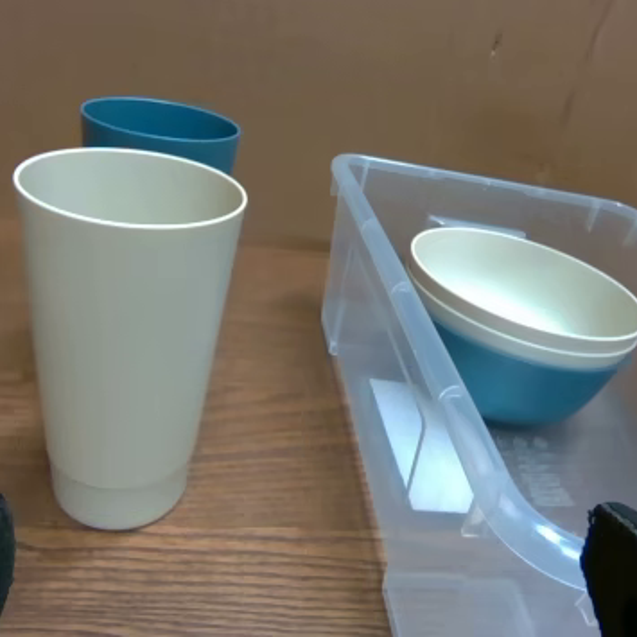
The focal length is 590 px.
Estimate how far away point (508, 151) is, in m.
0.604
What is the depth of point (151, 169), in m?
0.266
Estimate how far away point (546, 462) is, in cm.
38.9
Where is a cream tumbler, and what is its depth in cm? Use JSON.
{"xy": [99, 271], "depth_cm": 20.4}
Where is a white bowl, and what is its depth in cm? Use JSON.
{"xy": [506, 280], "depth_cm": 47.4}
